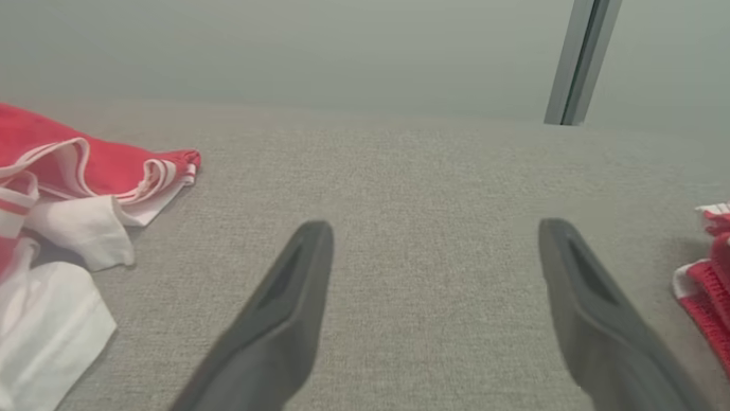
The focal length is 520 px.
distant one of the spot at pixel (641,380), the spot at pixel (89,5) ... The spot at pixel (89,5).
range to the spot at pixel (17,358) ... 20.4cm.
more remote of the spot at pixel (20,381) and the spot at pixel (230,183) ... The spot at pixel (230,183).
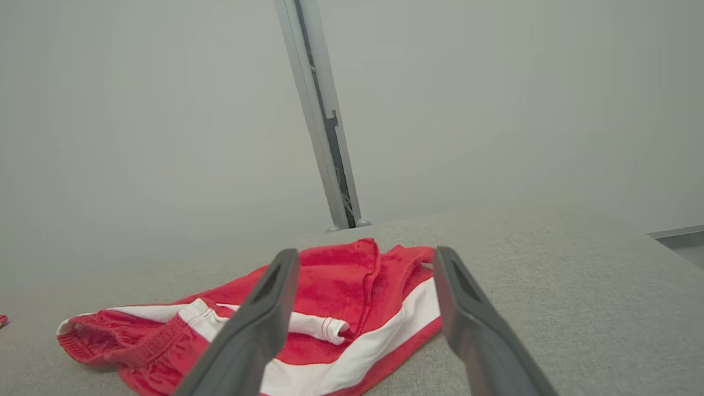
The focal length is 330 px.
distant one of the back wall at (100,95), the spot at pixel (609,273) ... The back wall at (100,95).
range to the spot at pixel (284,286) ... 8.8cm.
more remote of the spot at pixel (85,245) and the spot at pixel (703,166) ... The spot at pixel (85,245).
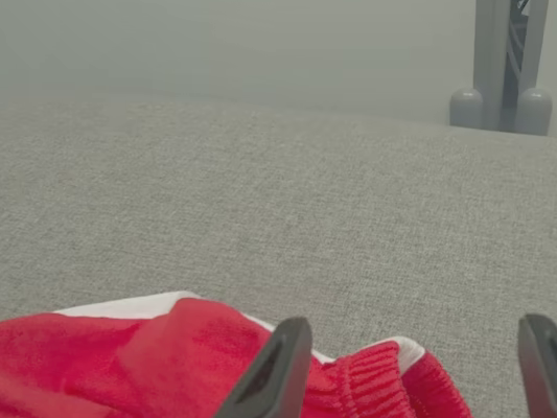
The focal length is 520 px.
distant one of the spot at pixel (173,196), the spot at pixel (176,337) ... The spot at pixel (173,196).
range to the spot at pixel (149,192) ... 32.4cm.
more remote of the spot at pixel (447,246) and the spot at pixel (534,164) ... The spot at pixel (534,164).
